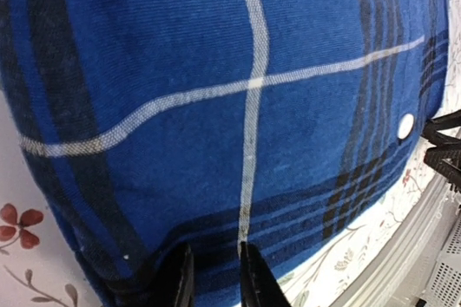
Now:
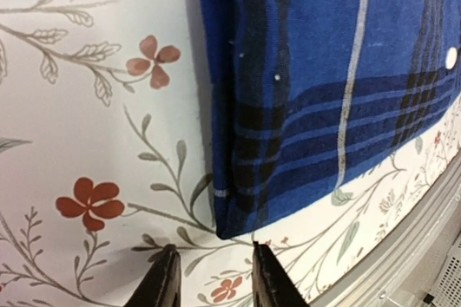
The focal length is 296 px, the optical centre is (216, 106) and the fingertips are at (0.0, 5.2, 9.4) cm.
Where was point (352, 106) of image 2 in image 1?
[253, 224]
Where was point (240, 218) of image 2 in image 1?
out of view
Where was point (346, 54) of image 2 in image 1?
[234, 186]
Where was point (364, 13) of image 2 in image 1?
[252, 145]
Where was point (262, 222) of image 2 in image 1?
out of view
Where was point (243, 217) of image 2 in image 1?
out of view
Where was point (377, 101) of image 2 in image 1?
[290, 212]
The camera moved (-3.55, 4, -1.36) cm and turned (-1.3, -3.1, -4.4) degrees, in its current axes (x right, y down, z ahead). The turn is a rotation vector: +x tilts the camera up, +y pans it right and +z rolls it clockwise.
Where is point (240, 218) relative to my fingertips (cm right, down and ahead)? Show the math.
Same point in image 1: out of view, so can't triangulate
Depth ≈ 9.3 cm
Right of the camera ≈ 0.8 cm
Down from the camera ≈ 3.8 cm
From the fingertips = (right, down, depth) - fingertips = (0.8, 3.8, 9.3) - (0.0, 5.2, 9.4) = (0.8, -1.4, -0.1) cm
Would the fingertips close on that exact spot? maybe
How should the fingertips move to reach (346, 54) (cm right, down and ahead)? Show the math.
Same point in image 1: (234, 186)
Lens distortion: noticeable, but triangulation still works here
Corrected for the turn = (234, 186) rotated by (1.3, 3.1, 4.4) degrees = (244, 181)
Disparity in y = 181 - 54 = 127 px
Pixels from centre = 181 - 106 = 75 px
Depth = (focal length × move down - pixels from centre × move ahead) / disparity = (296 × 4 - 75 × (-1.36)) / 127 = (1184 - (-102)) / 127 = 1286 / 127 = 10.1 cm
Right of the camera ≈ 4.8 cm
Down from the camera ≈ -1.9 cm
From the fingertips = (right, down, depth) - fingertips = (4.8, -1.9, 10.1) - (0.0, 5.2, 9.4) = (4.8, -7.1, 0.7) cm
Would the fingertips close on that exact spot? no
